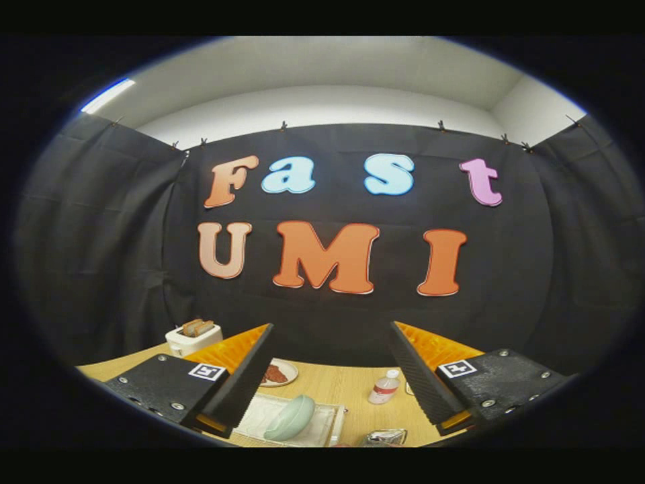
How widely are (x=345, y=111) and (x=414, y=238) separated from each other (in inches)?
25.98

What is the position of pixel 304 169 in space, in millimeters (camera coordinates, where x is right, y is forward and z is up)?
(-62, 722, 286)

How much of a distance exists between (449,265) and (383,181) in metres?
0.37

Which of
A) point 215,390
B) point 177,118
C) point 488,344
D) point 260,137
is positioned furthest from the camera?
point 177,118

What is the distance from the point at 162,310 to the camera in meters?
0.75

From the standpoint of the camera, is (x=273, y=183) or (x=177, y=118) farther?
(x=177, y=118)

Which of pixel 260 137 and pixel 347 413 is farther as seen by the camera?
pixel 260 137

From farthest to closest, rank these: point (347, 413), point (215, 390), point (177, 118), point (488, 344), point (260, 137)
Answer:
point (177, 118) → point (260, 137) → point (488, 344) → point (347, 413) → point (215, 390)

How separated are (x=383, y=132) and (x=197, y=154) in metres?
0.81

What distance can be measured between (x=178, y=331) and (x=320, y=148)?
865 mm

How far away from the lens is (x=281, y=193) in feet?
2.40

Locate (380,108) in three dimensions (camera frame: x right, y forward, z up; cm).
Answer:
(24.1, 74.8, 65.3)

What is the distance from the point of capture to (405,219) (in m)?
0.65

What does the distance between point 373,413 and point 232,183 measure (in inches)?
39.73

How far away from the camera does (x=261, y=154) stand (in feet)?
2.51

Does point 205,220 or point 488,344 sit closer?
point 488,344

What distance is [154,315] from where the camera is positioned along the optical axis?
0.72 meters

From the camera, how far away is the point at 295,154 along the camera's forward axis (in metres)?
0.74

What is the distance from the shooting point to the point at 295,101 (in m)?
0.82

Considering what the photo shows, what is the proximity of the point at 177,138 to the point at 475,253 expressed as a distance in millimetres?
1563

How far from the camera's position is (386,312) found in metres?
0.64

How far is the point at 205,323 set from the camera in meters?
0.62

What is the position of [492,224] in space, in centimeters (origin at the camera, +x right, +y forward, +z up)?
(58.5, 59.2, 7.6)
